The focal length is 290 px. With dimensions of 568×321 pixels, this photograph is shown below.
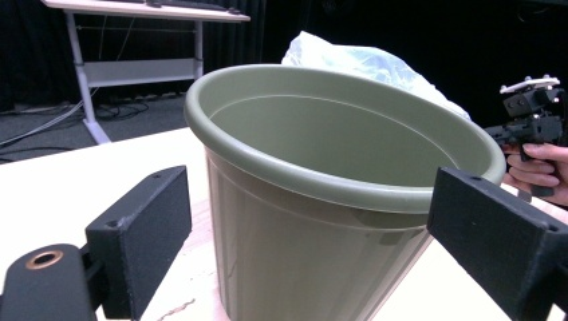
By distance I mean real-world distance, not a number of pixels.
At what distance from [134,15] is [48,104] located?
1051 millimetres

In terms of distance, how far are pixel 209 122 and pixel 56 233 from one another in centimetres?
30.1

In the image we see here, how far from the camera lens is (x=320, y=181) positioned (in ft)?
0.384

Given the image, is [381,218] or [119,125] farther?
[119,125]

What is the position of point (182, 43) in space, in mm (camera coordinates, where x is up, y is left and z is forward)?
(901, 777, 2220)

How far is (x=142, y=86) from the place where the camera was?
2415mm

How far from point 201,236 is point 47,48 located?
2.220 meters

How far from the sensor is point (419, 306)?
31.2 centimetres

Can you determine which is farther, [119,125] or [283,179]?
[119,125]

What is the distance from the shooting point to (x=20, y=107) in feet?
6.293

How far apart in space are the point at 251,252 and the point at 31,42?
235.8cm

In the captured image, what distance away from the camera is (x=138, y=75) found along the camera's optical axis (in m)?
2.026

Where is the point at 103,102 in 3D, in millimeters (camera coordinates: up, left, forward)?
(453, 1395, 2234)

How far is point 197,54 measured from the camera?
2.135 meters

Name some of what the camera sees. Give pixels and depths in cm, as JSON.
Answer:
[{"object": "bin", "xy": [335, 201], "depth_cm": 11.7}]

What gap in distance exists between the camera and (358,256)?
0.148 meters

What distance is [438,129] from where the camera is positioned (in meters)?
0.243

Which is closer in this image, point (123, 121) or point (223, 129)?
point (223, 129)
